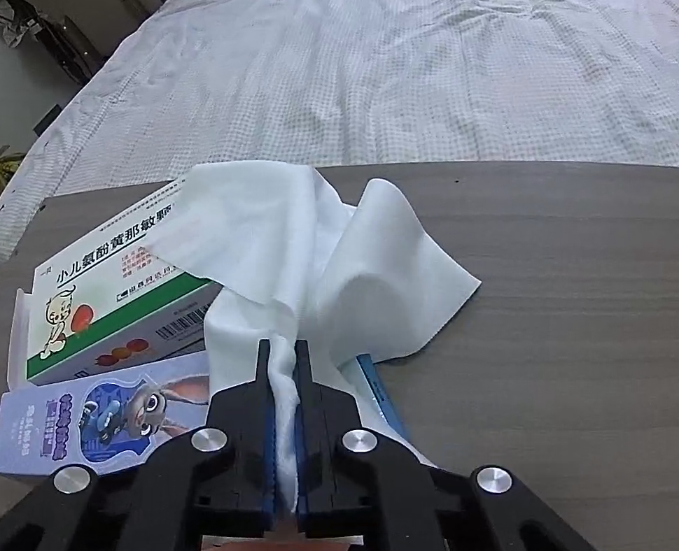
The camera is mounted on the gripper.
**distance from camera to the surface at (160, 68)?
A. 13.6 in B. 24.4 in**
B

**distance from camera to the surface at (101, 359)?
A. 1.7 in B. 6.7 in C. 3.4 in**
B

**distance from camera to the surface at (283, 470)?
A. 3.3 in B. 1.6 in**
A

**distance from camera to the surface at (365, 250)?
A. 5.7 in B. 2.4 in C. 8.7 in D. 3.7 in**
A

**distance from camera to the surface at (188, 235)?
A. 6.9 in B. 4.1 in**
A

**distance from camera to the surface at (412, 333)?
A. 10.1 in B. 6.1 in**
B

